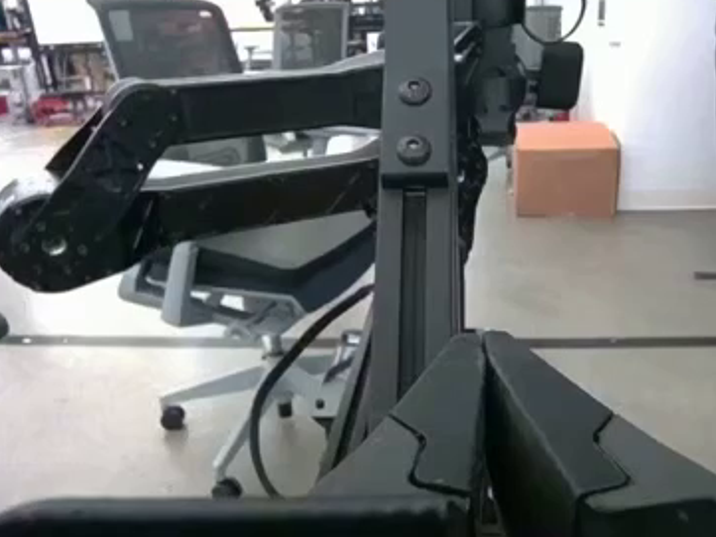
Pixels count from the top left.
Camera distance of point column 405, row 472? Depth: 6.2 cm.
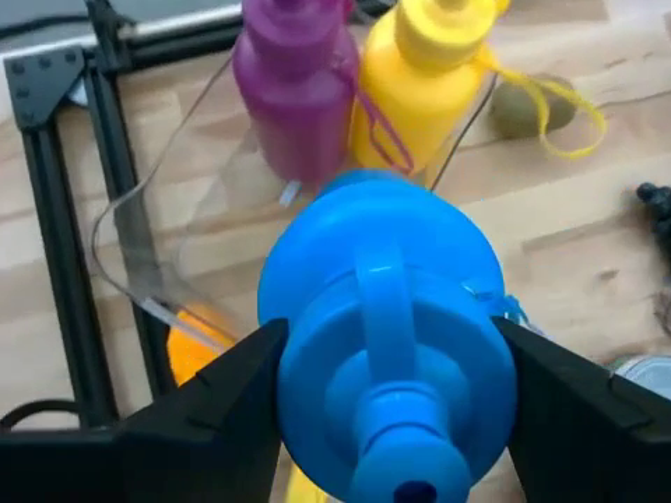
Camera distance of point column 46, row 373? Depth: 36.1 cm.
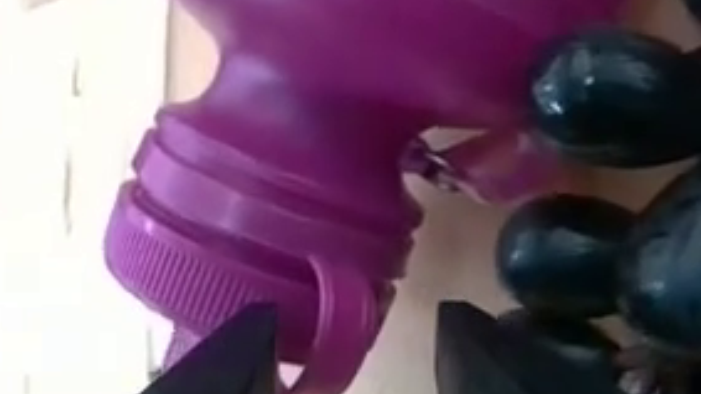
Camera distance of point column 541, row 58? Depth: 8.9 cm.
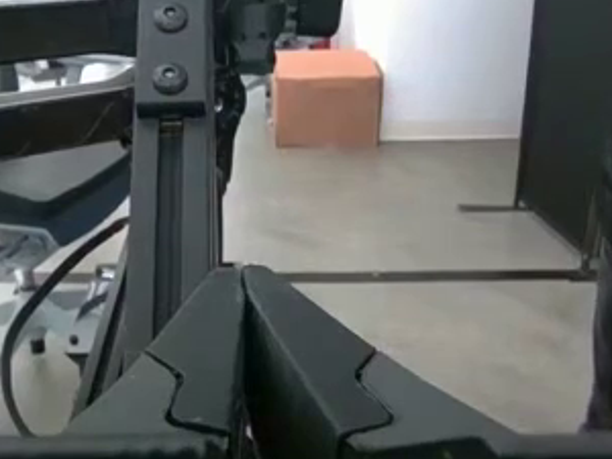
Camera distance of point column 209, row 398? Depth: 6.4 cm.
